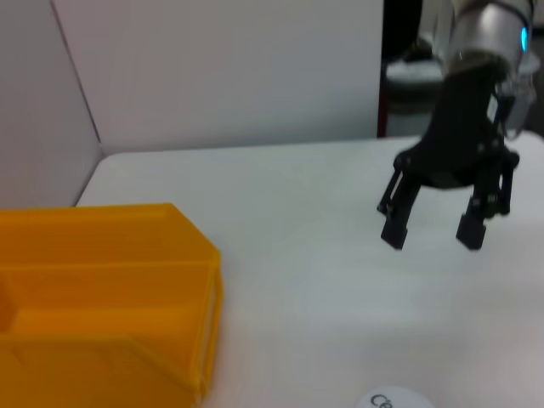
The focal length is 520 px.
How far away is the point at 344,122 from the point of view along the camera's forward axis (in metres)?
0.740

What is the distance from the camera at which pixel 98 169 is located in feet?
2.355

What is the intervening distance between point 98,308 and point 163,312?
0.065 meters

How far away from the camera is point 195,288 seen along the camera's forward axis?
0.480 m

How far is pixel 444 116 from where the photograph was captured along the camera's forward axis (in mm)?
394

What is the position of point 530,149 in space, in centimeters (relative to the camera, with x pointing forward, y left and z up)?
(65.3, -33.0, 7.1)

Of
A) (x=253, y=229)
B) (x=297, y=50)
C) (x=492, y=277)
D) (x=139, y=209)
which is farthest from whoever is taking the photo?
(x=297, y=50)

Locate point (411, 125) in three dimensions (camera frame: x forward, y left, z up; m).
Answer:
(1.781, -0.500, 0.277)

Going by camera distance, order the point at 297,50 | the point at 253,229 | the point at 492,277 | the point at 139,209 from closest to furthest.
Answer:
the point at 139,209
the point at 492,277
the point at 253,229
the point at 297,50

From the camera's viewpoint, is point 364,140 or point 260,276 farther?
point 364,140

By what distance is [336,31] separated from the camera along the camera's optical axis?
660 mm

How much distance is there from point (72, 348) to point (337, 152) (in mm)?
441

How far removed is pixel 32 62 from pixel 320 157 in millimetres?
358

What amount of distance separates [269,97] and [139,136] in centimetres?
19.3

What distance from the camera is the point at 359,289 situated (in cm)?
50.1

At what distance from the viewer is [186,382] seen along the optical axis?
36.0 cm

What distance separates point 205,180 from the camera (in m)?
0.670

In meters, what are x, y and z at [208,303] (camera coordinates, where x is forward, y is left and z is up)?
(0.425, 0.047, -0.081)

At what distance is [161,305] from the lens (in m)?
0.497

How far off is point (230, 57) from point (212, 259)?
319 millimetres

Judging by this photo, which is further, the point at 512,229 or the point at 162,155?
the point at 162,155

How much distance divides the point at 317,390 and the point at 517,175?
0.368 meters

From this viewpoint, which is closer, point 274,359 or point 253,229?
point 274,359
